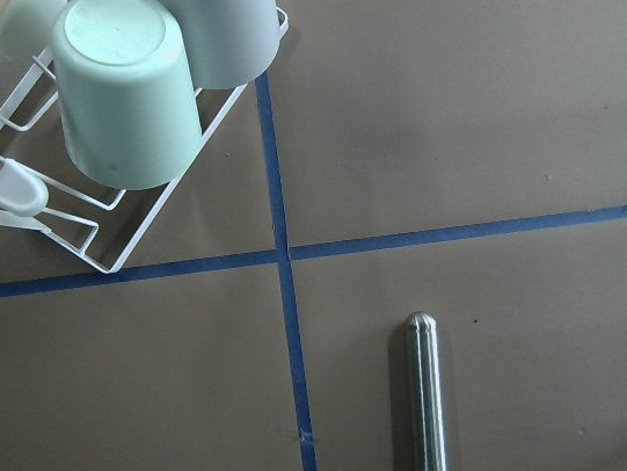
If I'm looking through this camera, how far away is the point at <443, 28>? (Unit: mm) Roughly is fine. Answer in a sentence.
Measured from the camera, the point at <443, 28> is 408 mm away.

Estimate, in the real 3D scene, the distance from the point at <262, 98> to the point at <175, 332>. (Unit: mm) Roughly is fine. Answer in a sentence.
The point at <175, 332> lies at a distance from the point at <262, 98> of about 182 mm.

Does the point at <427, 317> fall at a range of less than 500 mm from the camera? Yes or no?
yes

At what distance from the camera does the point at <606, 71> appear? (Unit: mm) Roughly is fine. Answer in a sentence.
The camera is separated from the point at <606, 71> by 411 mm.

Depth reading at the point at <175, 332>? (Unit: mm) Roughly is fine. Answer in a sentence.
The estimated depth of the point at <175, 332> from the camera is 389 mm.

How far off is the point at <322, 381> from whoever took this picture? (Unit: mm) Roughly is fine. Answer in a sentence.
Looking through the camera, the point at <322, 381> is about 391 mm away.

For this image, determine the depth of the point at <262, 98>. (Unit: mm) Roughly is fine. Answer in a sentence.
Seen from the camera, the point at <262, 98> lies at a depth of 400 mm.

